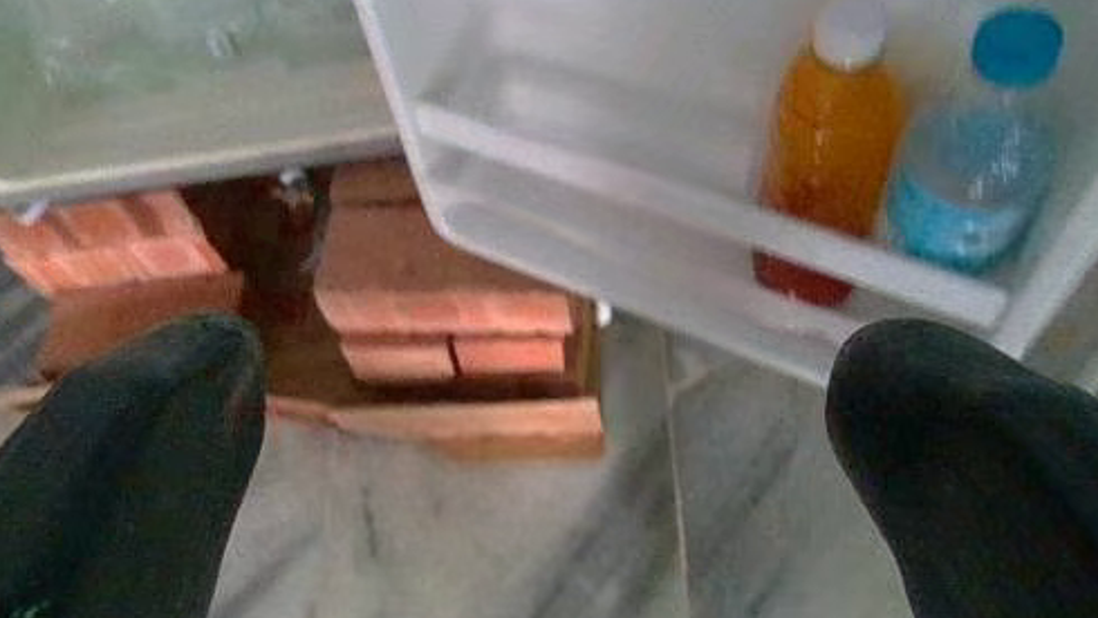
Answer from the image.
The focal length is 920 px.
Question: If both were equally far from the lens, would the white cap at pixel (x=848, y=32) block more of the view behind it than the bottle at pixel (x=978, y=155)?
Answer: No

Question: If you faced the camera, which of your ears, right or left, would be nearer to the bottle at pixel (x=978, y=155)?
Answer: Left

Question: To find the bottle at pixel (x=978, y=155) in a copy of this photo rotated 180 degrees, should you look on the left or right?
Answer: Left

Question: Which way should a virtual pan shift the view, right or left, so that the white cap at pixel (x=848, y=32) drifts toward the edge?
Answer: Left

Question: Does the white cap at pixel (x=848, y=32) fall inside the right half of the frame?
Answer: Yes

